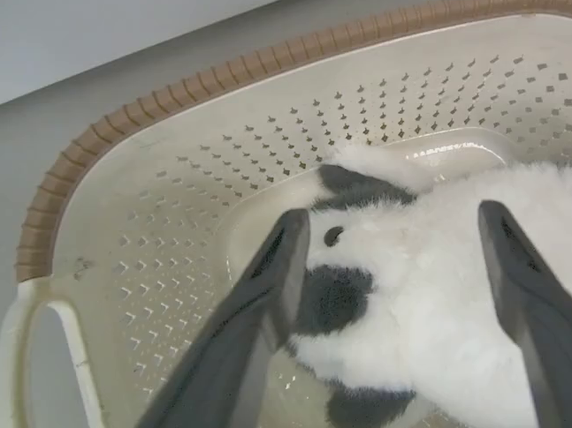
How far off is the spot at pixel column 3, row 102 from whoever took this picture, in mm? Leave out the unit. 360
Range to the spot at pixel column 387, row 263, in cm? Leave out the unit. 21.9
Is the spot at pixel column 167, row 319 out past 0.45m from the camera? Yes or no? no
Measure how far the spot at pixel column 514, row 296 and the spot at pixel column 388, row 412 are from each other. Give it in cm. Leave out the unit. 23.7
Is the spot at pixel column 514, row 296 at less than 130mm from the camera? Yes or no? yes
